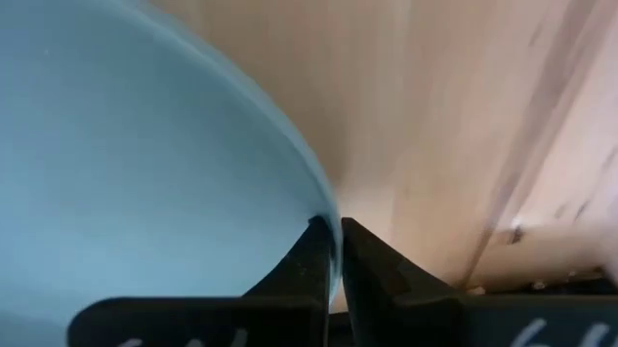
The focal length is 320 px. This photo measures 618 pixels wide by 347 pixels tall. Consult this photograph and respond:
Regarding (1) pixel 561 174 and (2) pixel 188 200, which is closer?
(2) pixel 188 200

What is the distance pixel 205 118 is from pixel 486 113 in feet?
0.310

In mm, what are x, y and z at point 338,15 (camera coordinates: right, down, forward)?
(8, -41, 82)

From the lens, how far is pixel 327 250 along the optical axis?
3.18 inches

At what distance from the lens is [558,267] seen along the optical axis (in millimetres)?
194

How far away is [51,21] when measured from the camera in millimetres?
75

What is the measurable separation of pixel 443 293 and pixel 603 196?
15.0cm

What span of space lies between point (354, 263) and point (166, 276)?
0.334 ft

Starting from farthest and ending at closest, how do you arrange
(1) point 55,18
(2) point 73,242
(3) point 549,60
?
(2) point 73,242 > (3) point 549,60 > (1) point 55,18

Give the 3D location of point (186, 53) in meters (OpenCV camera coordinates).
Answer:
(-0.032, -0.032, 0.083)

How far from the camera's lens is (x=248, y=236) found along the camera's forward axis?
12.7 centimetres

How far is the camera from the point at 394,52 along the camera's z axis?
0.090m

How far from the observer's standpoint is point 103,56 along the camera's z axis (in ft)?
0.270

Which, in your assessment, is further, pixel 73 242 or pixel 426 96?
pixel 73 242

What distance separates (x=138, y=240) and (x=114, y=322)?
4.27 inches

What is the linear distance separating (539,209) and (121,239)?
19.2cm

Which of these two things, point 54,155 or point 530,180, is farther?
point 530,180

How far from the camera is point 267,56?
8.8 cm

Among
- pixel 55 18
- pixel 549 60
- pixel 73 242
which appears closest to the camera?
pixel 55 18

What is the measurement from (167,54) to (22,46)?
1.34 inches

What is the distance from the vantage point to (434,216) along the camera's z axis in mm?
150

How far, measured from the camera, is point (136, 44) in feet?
0.265

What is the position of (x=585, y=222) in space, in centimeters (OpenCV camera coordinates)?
(14.4, 2.6, 16.4)
